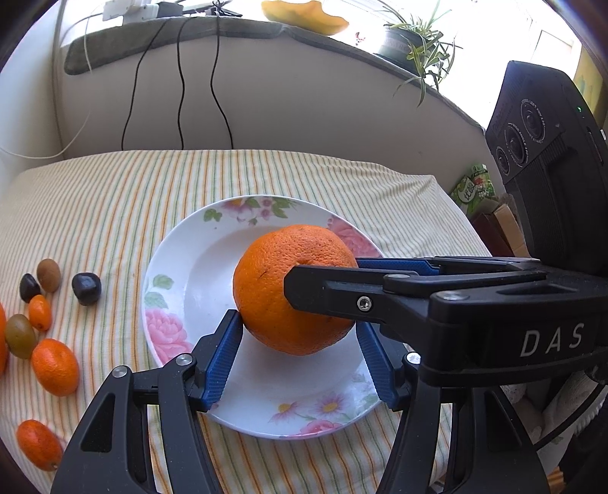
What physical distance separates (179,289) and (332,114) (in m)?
0.443

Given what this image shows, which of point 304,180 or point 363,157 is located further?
point 363,157

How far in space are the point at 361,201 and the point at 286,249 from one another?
203mm

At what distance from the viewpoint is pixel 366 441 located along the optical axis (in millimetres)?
114

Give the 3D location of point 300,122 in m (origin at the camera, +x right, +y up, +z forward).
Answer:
(0.002, 0.259, 0.420)

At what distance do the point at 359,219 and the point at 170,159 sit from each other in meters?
0.240

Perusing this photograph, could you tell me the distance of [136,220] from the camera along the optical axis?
174 millimetres

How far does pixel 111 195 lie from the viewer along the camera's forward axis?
178mm

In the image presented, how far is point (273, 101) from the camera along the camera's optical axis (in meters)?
0.369

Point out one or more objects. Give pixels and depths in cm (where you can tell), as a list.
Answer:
- potted plant [414,46]
- dark plum [86,289]
- large orange [274,289]: 10.2 cm
- white floral plate [179,274]: 13.7 cm

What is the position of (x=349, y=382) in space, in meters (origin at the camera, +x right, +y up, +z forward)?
(0.029, -0.078, 0.121)

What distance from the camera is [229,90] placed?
12.83 inches

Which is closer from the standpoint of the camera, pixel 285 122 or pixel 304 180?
pixel 304 180

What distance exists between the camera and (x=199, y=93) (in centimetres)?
30.7

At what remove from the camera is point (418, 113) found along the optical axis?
1.449ft

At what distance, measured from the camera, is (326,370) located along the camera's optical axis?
0.432 feet

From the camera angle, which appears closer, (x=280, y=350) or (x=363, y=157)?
(x=280, y=350)

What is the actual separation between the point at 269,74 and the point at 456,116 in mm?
510
